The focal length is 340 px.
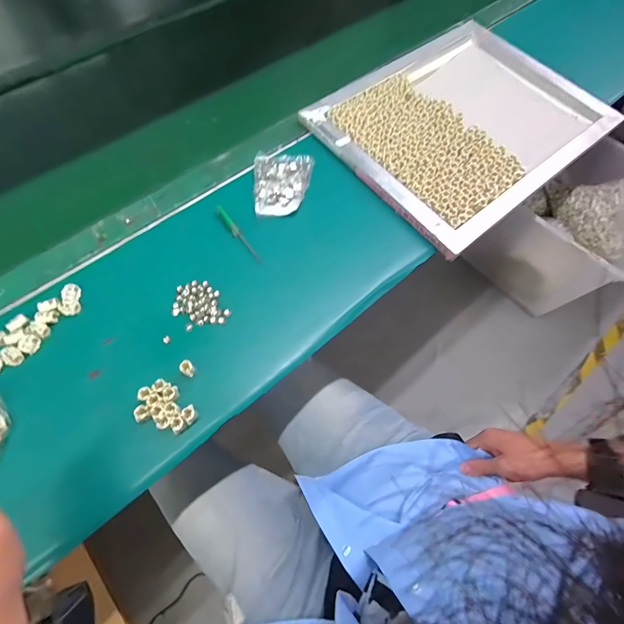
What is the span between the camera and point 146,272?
1.575ft

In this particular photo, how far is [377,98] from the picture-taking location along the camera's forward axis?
599 mm

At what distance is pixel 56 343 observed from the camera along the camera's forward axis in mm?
436

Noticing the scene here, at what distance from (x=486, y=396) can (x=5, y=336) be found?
1.299 m

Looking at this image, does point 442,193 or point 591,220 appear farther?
point 591,220

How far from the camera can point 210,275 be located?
500 mm

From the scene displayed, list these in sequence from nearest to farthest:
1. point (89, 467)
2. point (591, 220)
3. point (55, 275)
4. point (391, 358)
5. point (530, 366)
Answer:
point (89, 467), point (55, 275), point (591, 220), point (530, 366), point (391, 358)

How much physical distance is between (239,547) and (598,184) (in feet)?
4.571

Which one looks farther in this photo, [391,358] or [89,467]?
[391,358]

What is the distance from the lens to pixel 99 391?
17.20 inches

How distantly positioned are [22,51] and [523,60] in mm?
1958

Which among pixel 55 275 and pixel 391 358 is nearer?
pixel 55 275

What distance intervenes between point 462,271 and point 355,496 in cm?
103.4

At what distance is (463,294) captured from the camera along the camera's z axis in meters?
1.264

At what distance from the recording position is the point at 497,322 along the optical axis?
1219 millimetres

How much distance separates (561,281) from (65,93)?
133.0cm

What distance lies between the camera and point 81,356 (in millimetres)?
438

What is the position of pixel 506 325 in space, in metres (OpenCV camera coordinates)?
(0.689, 0.048, 1.203)

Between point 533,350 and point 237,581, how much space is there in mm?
1134

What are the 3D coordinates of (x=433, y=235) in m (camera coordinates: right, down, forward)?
(0.180, -0.113, 0.502)

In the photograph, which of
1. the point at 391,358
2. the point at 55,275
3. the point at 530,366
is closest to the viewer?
the point at 55,275

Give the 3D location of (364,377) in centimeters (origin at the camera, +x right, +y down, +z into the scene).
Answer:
(21.0, 26.5, 136.8)

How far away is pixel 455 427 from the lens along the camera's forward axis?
1.249 m
